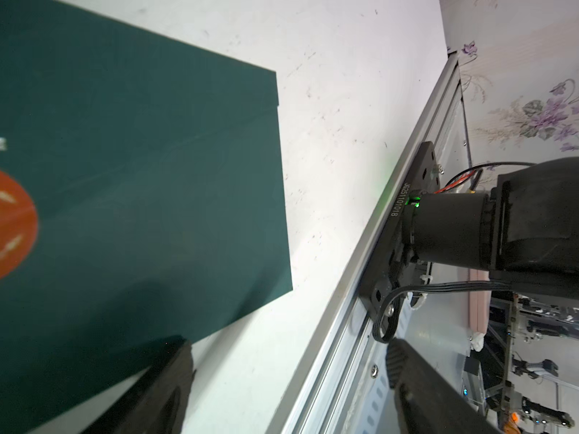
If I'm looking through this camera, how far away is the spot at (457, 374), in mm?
around 476 mm
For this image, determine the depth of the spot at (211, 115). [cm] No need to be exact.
around 10 cm
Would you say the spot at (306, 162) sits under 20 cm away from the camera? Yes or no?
yes
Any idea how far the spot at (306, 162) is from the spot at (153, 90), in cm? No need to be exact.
around 8 cm
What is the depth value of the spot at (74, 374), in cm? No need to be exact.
around 7 cm
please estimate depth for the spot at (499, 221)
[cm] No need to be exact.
around 18 cm
